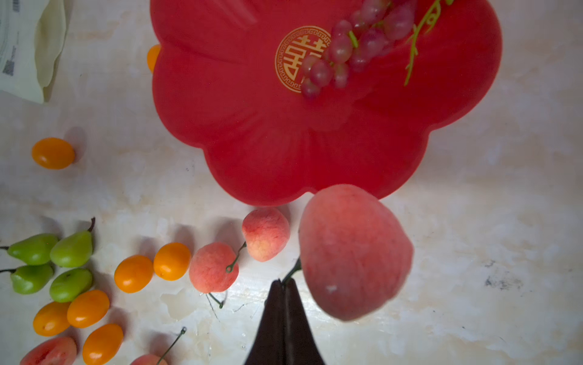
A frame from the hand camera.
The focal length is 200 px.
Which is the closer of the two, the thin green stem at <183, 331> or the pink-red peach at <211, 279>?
pink-red peach

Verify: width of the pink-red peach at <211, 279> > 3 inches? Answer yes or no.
no

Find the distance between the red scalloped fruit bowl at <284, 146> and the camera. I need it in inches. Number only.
7

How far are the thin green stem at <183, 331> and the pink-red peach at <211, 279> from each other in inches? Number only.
4

